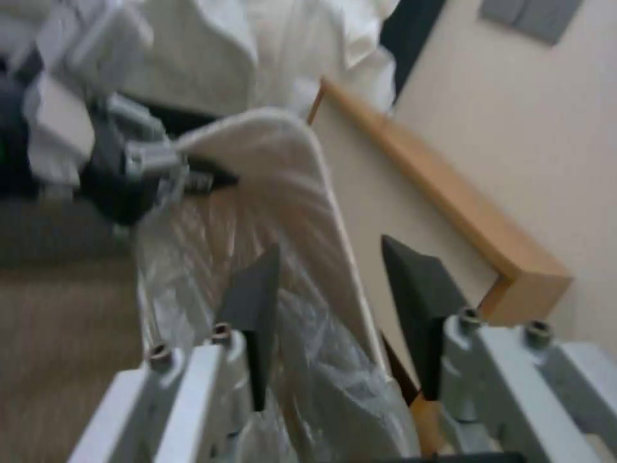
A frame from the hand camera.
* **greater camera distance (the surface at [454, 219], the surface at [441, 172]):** surface at [441, 172]
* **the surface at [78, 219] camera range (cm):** 56.9
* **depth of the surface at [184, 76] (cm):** 46.9
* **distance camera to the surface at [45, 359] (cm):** 49.5
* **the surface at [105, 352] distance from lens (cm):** 54.6
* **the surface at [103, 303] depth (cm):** 60.2
